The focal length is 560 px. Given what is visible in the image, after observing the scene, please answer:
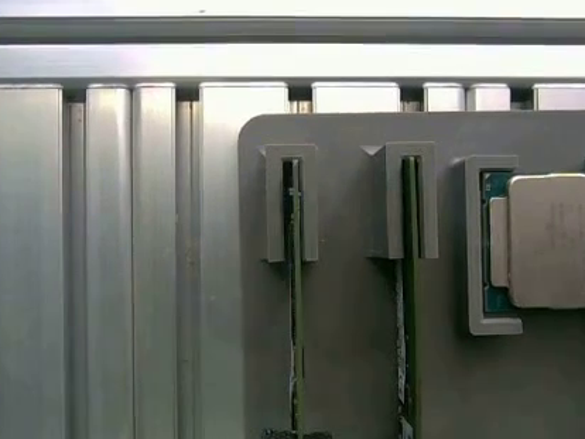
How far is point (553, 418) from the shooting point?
0.192m

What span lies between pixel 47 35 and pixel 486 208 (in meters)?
0.164

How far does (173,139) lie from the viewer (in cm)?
19.7

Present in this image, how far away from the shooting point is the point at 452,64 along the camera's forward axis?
0.205 meters

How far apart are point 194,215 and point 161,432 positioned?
0.254ft

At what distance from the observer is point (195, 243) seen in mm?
195

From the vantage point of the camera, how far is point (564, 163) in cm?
19.6

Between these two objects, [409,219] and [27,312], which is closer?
[409,219]

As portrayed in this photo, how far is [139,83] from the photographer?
0.651 ft

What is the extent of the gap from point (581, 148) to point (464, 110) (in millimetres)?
43

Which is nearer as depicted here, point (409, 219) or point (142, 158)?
point (409, 219)

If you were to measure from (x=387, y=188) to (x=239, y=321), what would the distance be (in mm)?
68

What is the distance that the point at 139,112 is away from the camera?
0.643ft

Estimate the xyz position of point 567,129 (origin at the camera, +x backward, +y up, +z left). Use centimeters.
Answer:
(-19.8, 3.1, -9.6)

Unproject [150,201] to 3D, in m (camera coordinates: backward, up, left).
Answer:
(-0.194, 0.006, 0.050)

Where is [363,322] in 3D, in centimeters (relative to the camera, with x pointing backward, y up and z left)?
(-18.9, -3.5, -2.4)

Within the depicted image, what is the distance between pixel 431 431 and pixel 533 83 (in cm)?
12.9

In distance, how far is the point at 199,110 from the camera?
198 millimetres

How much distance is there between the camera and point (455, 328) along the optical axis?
19.0 centimetres

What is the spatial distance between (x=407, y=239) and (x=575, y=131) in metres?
0.080

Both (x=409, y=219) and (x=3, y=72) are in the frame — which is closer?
(x=409, y=219)
